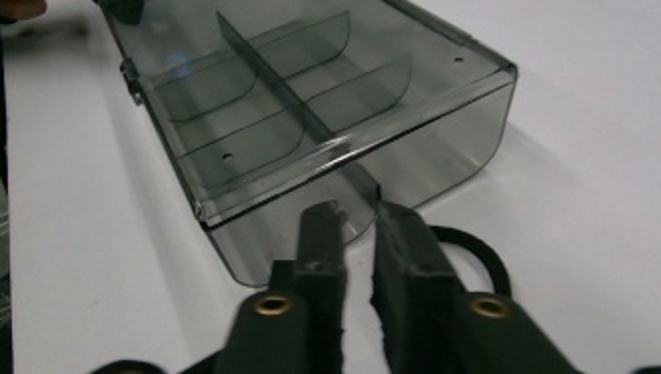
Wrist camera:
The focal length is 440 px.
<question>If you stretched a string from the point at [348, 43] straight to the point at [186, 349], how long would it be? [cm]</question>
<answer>About 19.0 cm.</answer>
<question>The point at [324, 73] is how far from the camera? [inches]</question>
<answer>About 10.0 in from the camera.</answer>
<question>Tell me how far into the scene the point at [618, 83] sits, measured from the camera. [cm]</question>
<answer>About 22.1 cm.</answer>
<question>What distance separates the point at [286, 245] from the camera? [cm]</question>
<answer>That's 15.1 cm.</answer>
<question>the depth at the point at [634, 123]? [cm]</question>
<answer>The camera is 20.1 cm from the point at [634, 123].</answer>
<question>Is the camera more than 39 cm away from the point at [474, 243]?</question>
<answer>No.</answer>
